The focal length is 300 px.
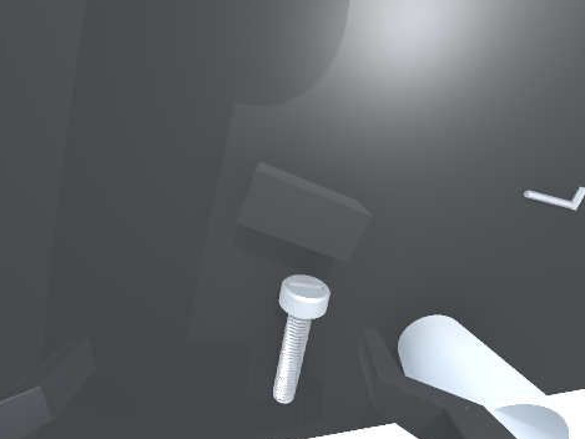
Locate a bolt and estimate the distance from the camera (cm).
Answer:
[299,303], 17.0 cm

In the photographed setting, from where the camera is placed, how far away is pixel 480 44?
0.16 m

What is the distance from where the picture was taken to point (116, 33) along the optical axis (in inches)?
5.97

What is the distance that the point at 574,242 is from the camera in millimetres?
198

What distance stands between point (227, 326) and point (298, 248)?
7.7cm

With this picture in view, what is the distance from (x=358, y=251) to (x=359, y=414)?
0.15m

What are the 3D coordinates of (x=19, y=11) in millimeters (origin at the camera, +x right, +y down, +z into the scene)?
(-130, -99, 148)

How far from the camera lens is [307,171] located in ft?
0.58

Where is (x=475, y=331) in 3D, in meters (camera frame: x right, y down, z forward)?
(0.136, 0.084, 0.218)

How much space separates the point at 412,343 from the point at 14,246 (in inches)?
10.25

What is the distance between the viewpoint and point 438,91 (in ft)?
0.54

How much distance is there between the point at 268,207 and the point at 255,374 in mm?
144

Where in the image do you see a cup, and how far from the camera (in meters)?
(487, 384), 0.146 meters

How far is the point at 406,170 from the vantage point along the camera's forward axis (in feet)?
0.58

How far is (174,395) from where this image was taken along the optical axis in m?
0.23

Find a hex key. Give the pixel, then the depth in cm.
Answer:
[556,200], 18.4 cm

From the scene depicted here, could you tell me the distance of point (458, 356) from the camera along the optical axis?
6.64 inches
